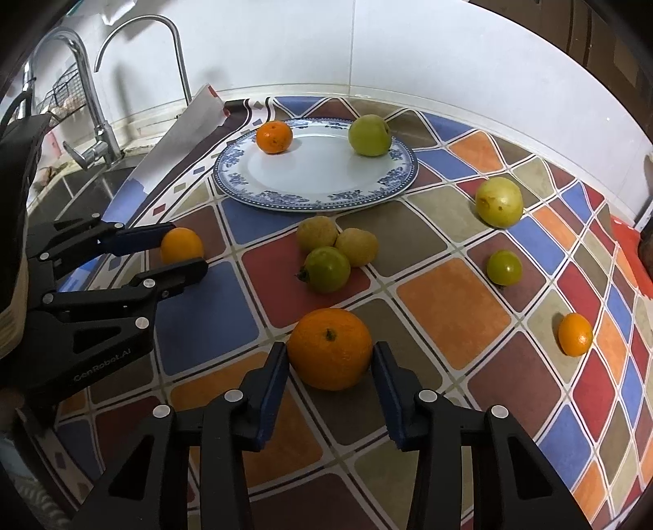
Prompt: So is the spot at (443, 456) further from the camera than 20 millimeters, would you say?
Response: yes

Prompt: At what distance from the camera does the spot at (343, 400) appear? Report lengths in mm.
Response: 121 millimeters

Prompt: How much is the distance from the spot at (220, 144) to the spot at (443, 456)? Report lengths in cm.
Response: 38.4 centimeters

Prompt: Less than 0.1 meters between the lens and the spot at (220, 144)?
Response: no

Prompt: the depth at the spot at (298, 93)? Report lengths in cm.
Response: 30.9 centimeters

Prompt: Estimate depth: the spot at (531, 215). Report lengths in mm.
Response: 225 millimeters

